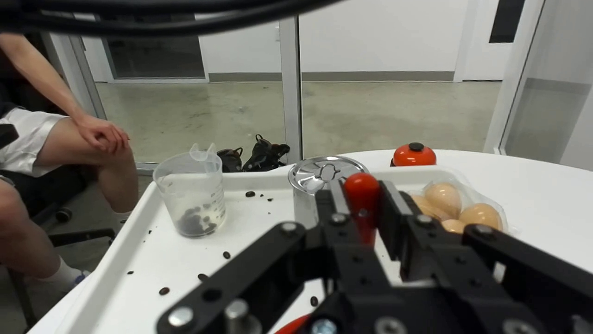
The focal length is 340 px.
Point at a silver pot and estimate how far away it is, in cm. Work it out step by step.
Position in the image: (320, 170)
Opposite edges: (294, 206), (342, 156)
Apparent size = √((342 - 294)² + (206 - 156)²) = 69 px
Physical size ≈ 9.1 cm
Distance from the camera = focal length × physical size / apparent size = 340 × 9.1 / 69 = 44.8 cm
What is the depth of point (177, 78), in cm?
330.4
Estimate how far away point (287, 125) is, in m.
1.745
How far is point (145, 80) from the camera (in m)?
3.331
